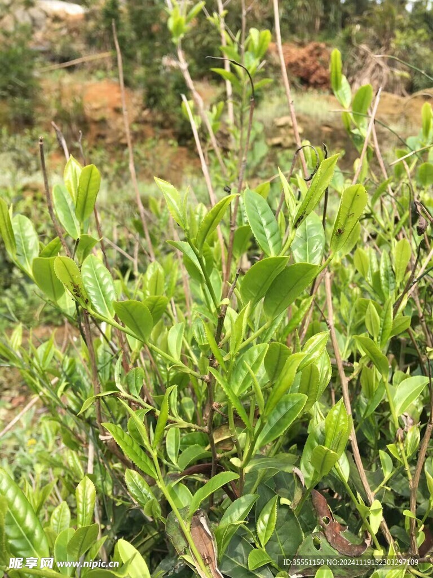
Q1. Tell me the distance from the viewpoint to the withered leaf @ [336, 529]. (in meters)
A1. ~0.544 meters

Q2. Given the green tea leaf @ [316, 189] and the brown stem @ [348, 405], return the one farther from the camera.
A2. the brown stem

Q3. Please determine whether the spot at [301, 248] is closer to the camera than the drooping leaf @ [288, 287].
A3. nope

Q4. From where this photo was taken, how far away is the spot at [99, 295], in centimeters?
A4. ~54.0 centimeters

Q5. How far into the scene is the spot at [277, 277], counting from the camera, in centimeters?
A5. ~50.3 centimeters

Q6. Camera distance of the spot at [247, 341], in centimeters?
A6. ~49.7 centimeters

